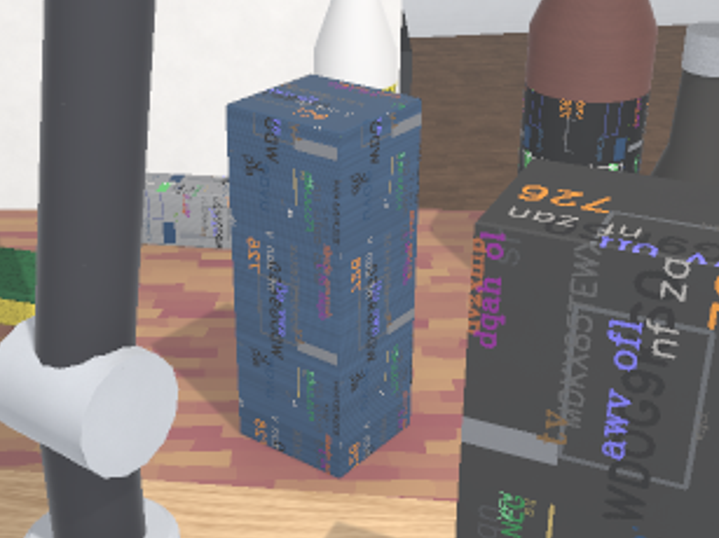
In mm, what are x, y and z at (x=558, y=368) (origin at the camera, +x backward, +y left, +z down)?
(-337, -58, 29)

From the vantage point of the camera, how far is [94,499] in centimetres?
46.6

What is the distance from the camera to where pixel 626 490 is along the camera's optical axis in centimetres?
34.5

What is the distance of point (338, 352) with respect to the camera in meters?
0.563

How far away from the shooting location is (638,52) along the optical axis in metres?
0.678

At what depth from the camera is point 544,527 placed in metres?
0.362

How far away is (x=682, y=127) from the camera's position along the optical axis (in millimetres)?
525

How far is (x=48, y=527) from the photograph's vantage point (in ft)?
1.645

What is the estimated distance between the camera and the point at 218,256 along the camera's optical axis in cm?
84.0

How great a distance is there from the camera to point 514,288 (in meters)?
0.333
